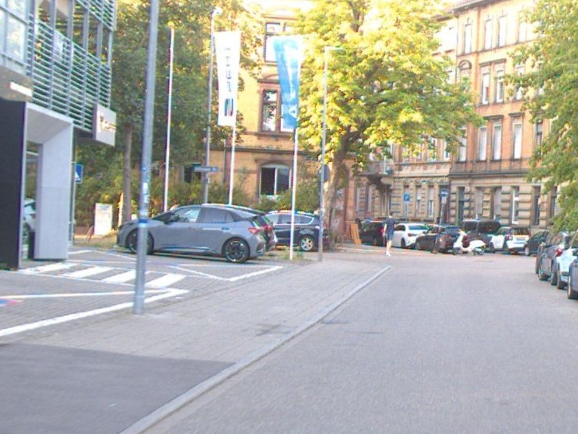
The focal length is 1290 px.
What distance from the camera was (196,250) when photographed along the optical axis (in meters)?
38.5

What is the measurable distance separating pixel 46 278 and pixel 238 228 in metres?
14.5

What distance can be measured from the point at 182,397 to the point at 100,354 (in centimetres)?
310

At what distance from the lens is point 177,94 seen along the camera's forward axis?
152 ft

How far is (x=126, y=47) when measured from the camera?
42.9 m

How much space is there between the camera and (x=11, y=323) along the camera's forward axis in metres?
16.5

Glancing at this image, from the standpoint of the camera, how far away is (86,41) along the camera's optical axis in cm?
4303

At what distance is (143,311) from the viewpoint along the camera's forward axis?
19375 millimetres

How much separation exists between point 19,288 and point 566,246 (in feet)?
51.0

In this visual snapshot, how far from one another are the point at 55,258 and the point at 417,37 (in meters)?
29.7

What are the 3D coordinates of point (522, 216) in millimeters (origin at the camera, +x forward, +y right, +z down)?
(77624, 14200, -43)

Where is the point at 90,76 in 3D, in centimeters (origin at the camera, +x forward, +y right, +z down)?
(4163, -610, -417)

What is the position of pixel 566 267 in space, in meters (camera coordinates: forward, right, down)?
(32.60, 7.11, 1.24)

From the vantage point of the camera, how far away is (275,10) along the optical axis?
69.3 meters

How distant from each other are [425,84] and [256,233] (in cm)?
2112

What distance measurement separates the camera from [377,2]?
182ft

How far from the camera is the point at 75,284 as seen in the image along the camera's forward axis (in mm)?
24033

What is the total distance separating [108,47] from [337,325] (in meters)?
25.2
